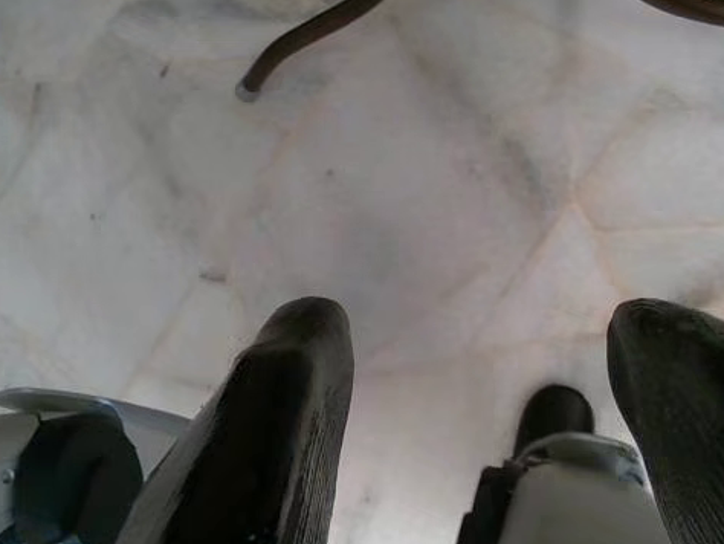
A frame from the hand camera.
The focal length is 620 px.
The distance from the camera to point (133, 271) is 76.7 cm.
The distance from the camera to point (448, 84) comes out to 67.8 cm.
Taking depth into account, point (451, 54) and point (463, 174) are 14.0 cm apart.
The distance between the lens and point (407, 457) is 63.0 cm.
The real-world distance between point (67, 246) and point (407, 457) is approximately 50.9 cm.
For point (463, 174) versus point (67, 246), closer to the camera is point (463, 174).
Straight-line distance, point (494, 387) to point (133, 271): 45.2 cm.
